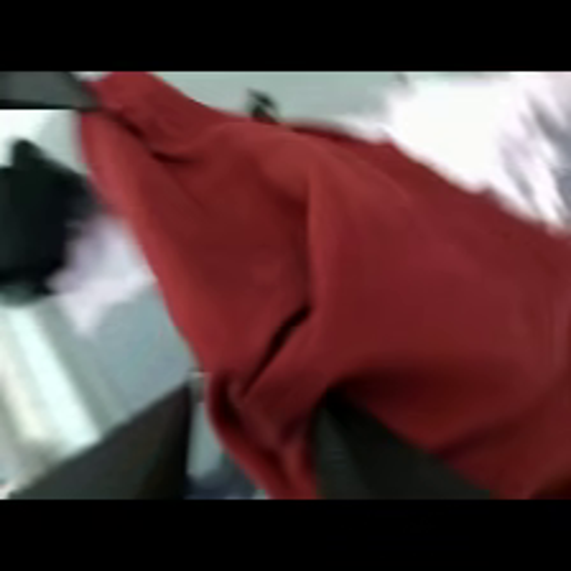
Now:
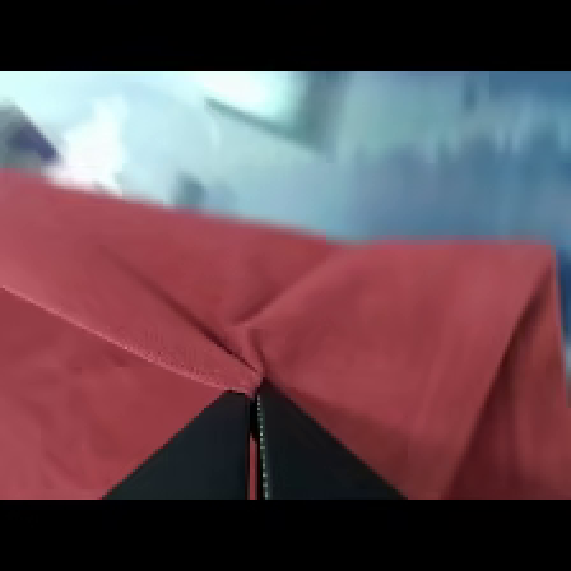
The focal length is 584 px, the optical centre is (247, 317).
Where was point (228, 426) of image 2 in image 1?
on the gripper
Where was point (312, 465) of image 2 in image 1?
on the gripper
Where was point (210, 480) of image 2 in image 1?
on the gripper
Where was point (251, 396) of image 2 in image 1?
on the gripper
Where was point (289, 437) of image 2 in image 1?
on the gripper
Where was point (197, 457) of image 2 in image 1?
on the gripper
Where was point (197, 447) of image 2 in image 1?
on the gripper
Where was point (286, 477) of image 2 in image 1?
on the gripper
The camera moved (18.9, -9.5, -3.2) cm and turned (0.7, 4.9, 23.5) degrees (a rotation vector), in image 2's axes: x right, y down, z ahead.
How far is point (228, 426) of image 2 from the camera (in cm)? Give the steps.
In image 1: it moves with the camera, so can't triangulate
Depth by eye ≈ 13.3 cm
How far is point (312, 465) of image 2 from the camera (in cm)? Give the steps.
In image 1: it moves with the camera, so can't triangulate
Depth by eye ≈ 11.4 cm
